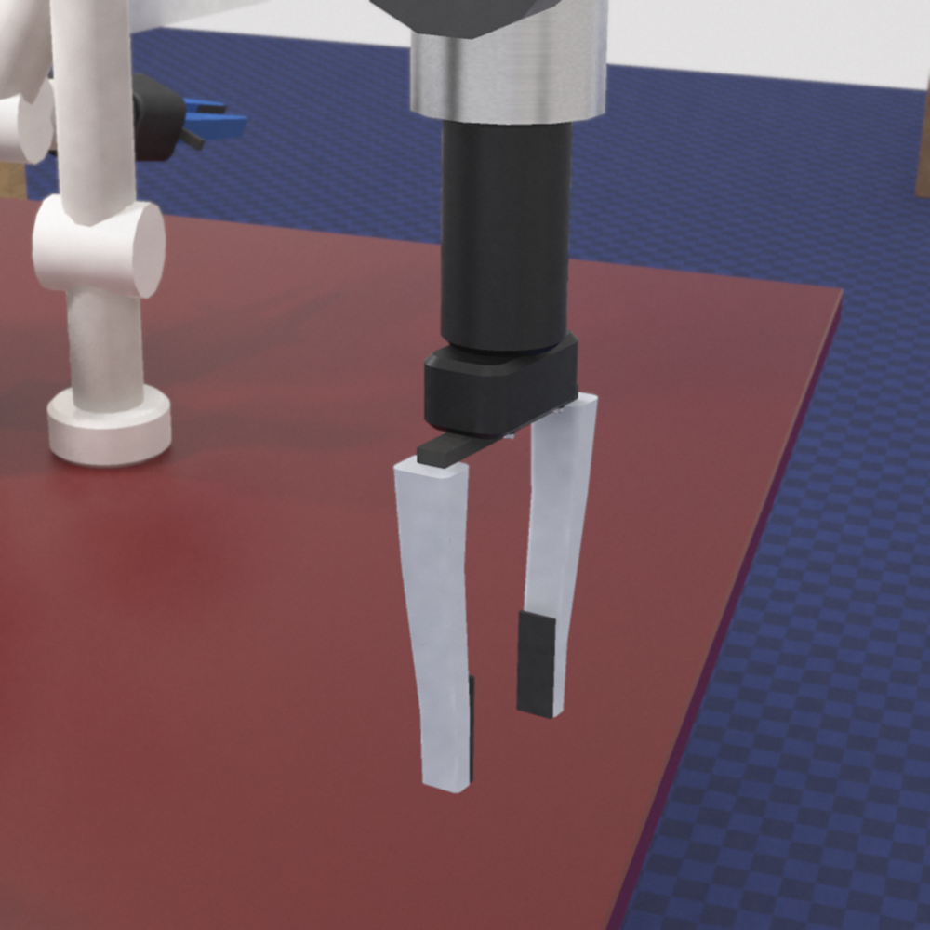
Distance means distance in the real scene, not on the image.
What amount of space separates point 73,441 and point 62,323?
305mm

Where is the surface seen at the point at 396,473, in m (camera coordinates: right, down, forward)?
(-0.022, 0.003, 0.626)

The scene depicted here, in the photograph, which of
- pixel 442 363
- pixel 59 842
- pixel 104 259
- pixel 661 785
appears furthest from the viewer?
pixel 104 259

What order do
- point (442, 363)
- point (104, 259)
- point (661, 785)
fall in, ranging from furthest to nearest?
point (104, 259)
point (661, 785)
point (442, 363)

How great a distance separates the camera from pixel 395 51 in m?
5.719

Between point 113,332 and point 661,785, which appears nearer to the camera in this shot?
point 661,785

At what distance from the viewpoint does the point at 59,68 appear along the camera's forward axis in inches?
49.72

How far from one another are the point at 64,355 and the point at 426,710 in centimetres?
95.3

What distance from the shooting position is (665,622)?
1.158 meters

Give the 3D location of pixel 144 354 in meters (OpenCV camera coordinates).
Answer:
(-0.256, -0.088, 1.556)

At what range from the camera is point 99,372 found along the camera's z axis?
4.381ft

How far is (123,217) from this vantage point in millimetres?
1295

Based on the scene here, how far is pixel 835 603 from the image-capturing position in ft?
8.347

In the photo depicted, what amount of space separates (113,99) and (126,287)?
12.4 centimetres

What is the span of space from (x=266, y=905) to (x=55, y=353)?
2.483 ft

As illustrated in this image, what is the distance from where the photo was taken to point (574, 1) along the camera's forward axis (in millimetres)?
594

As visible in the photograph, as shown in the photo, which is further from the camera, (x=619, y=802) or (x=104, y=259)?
(x=104, y=259)

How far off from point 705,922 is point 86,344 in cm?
93.1

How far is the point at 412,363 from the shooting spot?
155.2 cm

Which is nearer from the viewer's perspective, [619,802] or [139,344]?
[619,802]

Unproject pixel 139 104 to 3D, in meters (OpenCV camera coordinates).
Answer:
(-0.239, -0.265, 1.431)

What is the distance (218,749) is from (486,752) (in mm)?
141

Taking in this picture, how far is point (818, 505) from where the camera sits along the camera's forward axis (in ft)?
9.273
